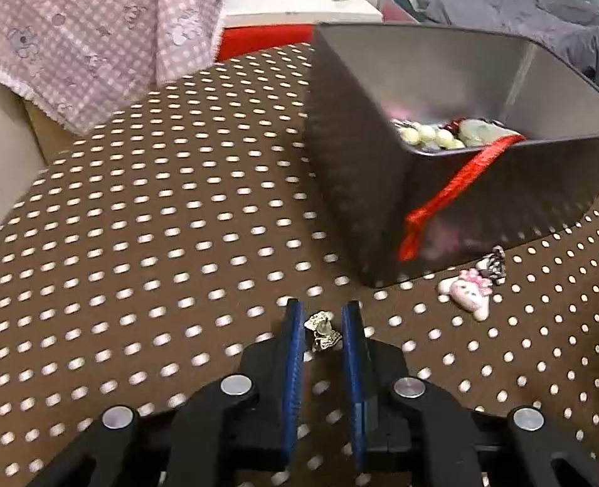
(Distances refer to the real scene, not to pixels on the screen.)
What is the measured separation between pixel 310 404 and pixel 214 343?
0.039 m

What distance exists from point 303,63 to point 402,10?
1.283 metres

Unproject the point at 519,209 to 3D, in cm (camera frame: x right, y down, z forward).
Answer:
(8.7, -1.3, 13.5)

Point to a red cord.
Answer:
(452,192)

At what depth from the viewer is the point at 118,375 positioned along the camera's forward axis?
0.120 meters

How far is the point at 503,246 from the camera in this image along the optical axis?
0.522 ft

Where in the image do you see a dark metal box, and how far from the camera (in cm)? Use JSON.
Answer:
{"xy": [522, 199], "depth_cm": 13.0}

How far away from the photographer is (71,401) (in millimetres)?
111

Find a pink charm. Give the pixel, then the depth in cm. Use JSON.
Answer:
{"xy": [472, 291], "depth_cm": 14.2}

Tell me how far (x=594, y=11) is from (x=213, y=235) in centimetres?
182.3

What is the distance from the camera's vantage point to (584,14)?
100.7cm

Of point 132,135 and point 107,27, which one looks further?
point 107,27

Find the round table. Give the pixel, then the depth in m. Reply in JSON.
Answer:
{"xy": [120, 269], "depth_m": 0.148}

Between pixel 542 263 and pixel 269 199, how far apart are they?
0.134 meters

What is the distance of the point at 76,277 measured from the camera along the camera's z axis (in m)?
0.142

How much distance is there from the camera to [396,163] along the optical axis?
0.104 m

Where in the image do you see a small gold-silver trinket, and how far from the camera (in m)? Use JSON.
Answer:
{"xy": [322, 331], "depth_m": 0.132}

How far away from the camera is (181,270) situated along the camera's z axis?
14.8cm

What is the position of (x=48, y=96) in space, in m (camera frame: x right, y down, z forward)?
(-0.597, -0.329, 0.724)

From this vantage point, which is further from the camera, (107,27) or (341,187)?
(107,27)

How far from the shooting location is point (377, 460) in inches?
2.65

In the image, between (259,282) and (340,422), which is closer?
(340,422)
